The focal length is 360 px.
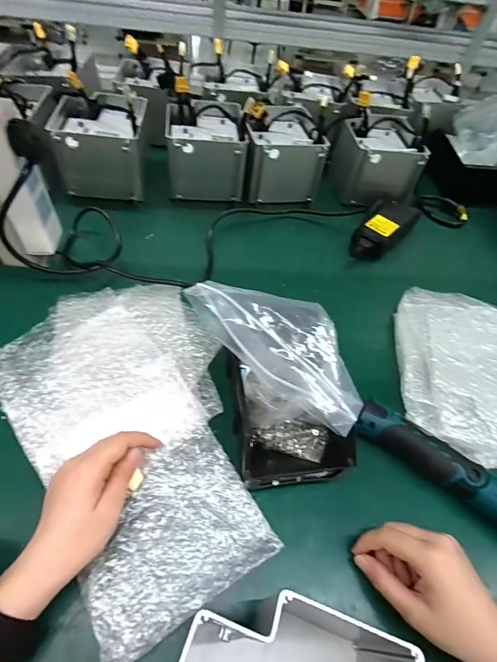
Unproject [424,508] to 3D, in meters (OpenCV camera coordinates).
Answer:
(0.172, 0.174, 0.352)

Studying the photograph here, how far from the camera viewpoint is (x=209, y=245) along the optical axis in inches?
22.01

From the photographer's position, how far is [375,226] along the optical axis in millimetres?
589

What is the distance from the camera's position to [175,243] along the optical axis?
559mm

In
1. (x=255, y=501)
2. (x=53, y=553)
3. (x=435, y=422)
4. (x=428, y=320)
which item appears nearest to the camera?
(x=53, y=553)

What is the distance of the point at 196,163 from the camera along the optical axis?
58.7cm

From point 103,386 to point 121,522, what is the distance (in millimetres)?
131

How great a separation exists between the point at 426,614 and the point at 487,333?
0.35m

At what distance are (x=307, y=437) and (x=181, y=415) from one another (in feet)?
0.42

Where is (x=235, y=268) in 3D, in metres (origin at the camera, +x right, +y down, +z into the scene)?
(-0.019, -0.095, 0.548)

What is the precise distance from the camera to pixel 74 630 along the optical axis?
0.27 m

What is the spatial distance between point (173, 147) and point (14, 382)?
16.08 inches

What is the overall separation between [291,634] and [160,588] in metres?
0.11

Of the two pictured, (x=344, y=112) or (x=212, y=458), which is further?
(x=344, y=112)

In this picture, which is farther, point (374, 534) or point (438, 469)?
point (438, 469)

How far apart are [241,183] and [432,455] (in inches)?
19.60

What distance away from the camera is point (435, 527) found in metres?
0.35

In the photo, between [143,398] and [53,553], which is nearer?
[53,553]

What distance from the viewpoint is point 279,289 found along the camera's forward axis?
532mm

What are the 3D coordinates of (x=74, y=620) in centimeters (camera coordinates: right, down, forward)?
(-13.4, 22.3, 27.7)

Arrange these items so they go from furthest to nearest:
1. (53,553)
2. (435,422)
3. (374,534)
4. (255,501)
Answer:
(435,422), (255,501), (374,534), (53,553)

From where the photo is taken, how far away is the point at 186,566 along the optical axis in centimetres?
30.2

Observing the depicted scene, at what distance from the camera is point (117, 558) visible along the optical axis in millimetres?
298
